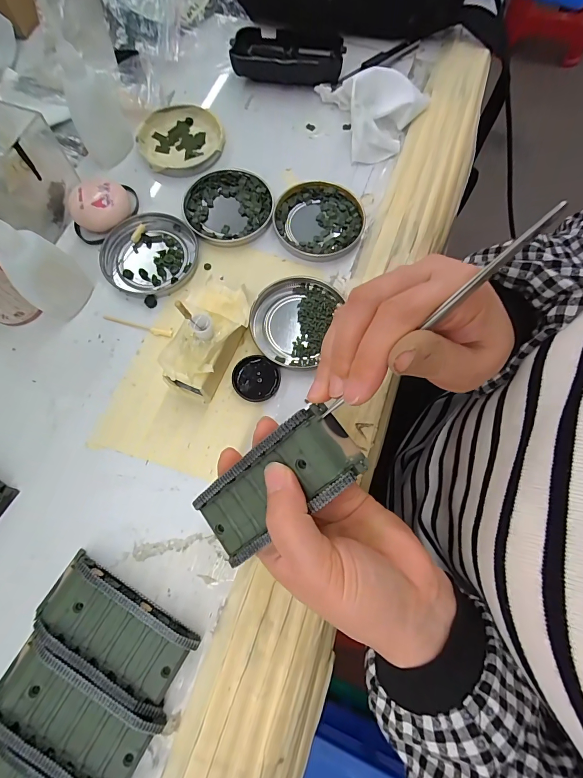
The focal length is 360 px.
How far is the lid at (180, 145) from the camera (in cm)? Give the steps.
Endpoints: (136, 140), (224, 140)
Physical size ≈ 8.4 cm
Apparent size = 224 - 136 = 88 px
Depth = focal length × physical size / apparent size = 360 × 8.4 / 88 = 34.4 cm
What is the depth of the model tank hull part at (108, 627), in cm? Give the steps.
Endpoints: (55, 584), (176, 673)
Physical size ≈ 9.2 cm
Apparent size = √((176 - 55)² + (673 - 584)²) = 150 px
Depth = focal length × physical size / apparent size = 360 × 9.2 / 150 = 22.1 cm
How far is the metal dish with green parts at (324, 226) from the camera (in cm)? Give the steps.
Endpoints: (273, 221), (364, 221)
Physical size ≈ 8.1 cm
Apparent size = 364 - 273 = 91 px
Depth = focal length × physical size / apparent size = 360 × 8.1 / 91 = 32.0 cm
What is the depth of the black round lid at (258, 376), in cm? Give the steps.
Endpoints: (231, 378), (280, 378)
Physical size ≈ 3.8 cm
Apparent size = 280 - 231 = 49 px
Depth = focal length × physical size / apparent size = 360 × 3.8 / 49 = 27.9 cm
